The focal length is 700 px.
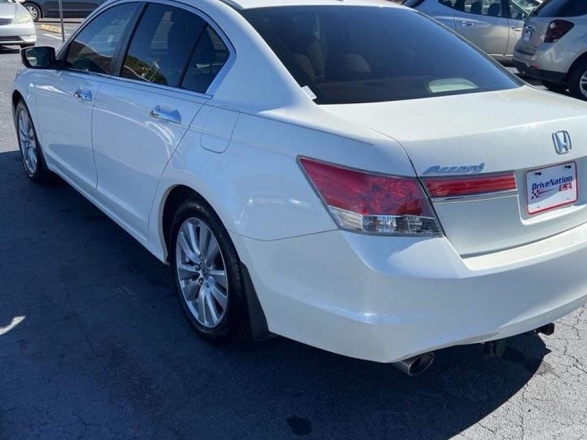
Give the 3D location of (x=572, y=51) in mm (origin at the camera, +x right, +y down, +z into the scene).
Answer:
(4111, -2482, 10145)

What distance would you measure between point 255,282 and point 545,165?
1295 mm

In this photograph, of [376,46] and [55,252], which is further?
[55,252]

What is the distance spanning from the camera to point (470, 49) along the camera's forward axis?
3949 mm

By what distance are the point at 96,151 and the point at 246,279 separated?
1892 mm

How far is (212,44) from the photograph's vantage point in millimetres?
3554

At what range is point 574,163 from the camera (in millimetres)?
2967

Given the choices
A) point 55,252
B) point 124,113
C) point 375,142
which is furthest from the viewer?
point 55,252

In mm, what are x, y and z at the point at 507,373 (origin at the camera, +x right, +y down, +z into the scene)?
(1032, 744, 3340)

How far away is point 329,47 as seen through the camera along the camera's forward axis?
3.44 meters

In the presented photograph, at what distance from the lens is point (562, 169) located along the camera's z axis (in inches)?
115

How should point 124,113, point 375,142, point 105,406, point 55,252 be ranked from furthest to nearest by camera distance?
point 55,252 > point 124,113 > point 105,406 > point 375,142

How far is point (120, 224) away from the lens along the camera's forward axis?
14.3 ft

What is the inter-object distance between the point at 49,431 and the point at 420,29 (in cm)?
275

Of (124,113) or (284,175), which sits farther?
(124,113)

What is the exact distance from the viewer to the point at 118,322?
3830 mm

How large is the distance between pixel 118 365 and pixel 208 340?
437 millimetres

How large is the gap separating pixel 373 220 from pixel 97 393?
60.4 inches

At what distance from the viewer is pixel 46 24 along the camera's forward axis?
2413 cm

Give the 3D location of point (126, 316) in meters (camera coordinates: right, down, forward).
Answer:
(-0.91, 0.53, 3.89)

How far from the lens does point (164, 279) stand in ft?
14.3

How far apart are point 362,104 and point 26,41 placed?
14824mm
